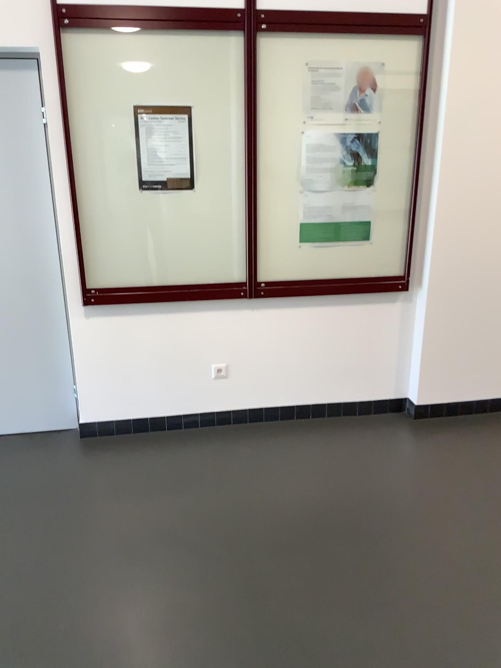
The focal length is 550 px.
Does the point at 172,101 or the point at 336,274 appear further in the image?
the point at 336,274

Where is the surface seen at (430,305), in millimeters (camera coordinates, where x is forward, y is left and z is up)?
(3174, -1038, 122)

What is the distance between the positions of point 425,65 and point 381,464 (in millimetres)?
2097

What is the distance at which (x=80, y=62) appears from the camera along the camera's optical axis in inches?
103

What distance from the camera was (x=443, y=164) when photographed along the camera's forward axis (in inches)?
117

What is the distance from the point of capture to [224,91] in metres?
2.76

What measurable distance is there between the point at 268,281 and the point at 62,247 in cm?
111

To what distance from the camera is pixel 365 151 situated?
2943 mm

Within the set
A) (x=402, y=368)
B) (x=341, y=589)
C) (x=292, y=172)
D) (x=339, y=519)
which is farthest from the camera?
(x=402, y=368)

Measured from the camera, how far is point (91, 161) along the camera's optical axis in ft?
9.07

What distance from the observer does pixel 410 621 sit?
6.34ft

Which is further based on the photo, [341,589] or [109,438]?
[109,438]

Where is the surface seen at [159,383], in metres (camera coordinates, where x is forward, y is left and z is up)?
(3.19, 0.52, -0.33)

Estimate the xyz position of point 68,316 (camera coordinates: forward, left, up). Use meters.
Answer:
(2.95, 0.97, 0.06)

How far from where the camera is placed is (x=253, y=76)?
2760mm

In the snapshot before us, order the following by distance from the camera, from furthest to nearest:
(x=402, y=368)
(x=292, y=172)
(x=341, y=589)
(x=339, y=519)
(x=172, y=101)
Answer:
1. (x=402, y=368)
2. (x=292, y=172)
3. (x=172, y=101)
4. (x=339, y=519)
5. (x=341, y=589)

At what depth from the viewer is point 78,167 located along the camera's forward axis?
2768mm

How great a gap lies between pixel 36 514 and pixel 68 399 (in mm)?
852

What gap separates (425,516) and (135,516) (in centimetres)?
130

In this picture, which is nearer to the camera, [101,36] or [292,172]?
[101,36]

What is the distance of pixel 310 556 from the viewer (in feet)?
7.34

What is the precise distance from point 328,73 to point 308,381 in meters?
1.69

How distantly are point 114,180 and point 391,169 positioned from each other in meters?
1.47
